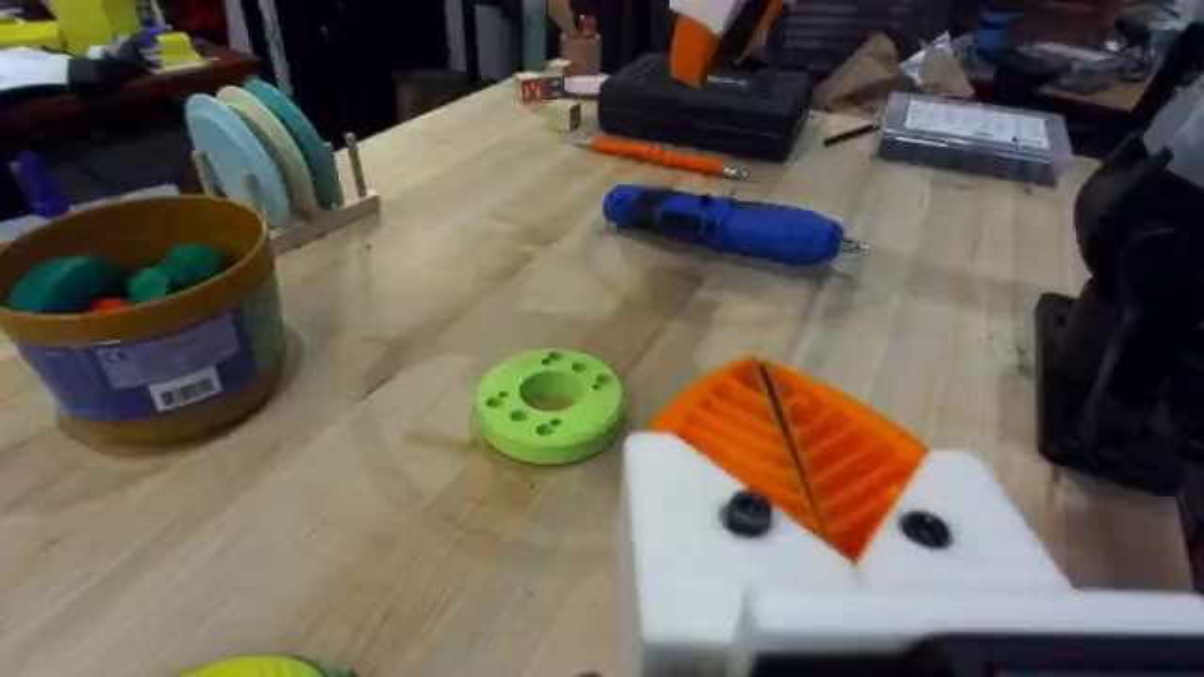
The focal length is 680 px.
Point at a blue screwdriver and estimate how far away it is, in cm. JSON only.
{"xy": [725, 222], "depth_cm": 58.0}
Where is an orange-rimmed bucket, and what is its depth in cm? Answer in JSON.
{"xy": [143, 320], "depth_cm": 33.9}
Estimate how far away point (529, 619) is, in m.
0.31
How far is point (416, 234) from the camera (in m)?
0.62
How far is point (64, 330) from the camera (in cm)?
33.1
